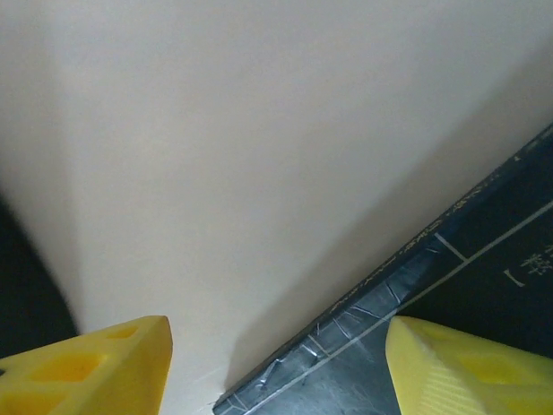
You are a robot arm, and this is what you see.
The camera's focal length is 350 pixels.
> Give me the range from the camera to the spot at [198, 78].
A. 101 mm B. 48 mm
A
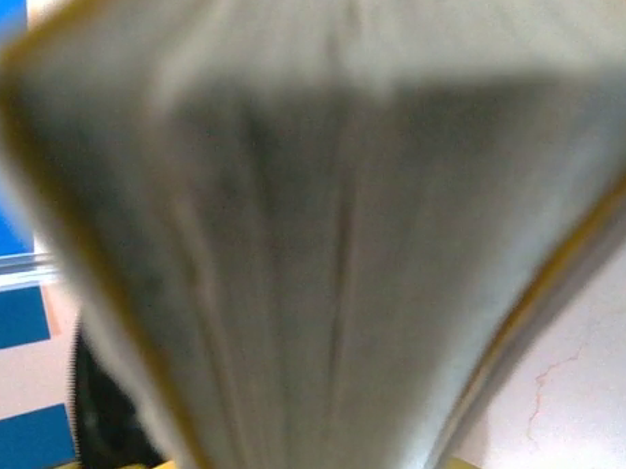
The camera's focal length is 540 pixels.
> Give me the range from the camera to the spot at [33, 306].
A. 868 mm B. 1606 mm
A
